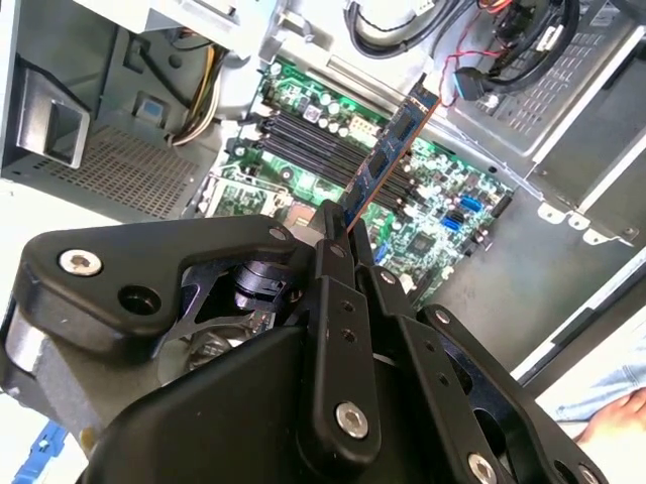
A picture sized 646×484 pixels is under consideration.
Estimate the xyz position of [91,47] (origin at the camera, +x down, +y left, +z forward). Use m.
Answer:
(-0.132, 0.157, 0.268)

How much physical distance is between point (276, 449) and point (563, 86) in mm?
237

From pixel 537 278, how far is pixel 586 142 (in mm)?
118

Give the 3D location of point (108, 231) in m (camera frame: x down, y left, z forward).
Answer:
(-0.002, 0.043, 0.080)

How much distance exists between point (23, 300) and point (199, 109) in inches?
10.76

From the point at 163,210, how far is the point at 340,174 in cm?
15.8

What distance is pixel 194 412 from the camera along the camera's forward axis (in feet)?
0.19

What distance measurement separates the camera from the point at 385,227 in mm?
376

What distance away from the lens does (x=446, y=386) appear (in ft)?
0.26

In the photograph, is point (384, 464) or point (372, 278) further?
point (372, 278)

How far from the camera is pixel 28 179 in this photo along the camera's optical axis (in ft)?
0.65

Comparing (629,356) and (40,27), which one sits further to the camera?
(629,356)

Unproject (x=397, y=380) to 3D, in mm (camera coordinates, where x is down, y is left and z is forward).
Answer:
(30, -16, 86)

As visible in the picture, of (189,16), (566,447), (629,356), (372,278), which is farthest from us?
(629,356)

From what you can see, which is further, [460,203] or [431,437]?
[460,203]

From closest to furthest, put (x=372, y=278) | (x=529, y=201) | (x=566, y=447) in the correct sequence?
(x=566, y=447) → (x=372, y=278) → (x=529, y=201)

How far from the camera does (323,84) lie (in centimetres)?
31.0

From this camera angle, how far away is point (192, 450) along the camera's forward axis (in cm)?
5.3

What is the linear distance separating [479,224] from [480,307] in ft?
0.26

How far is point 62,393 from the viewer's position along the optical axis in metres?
0.06

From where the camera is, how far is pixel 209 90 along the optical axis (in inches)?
12.06

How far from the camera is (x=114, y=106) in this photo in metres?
0.32

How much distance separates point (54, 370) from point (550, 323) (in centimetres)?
30.1
